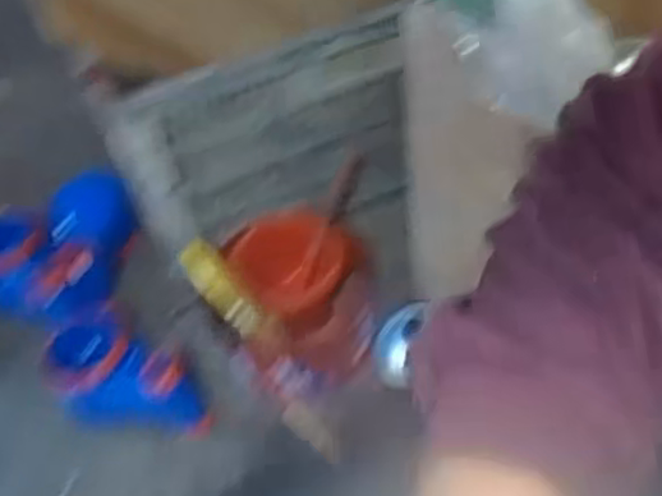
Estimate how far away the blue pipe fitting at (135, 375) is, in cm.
74.8
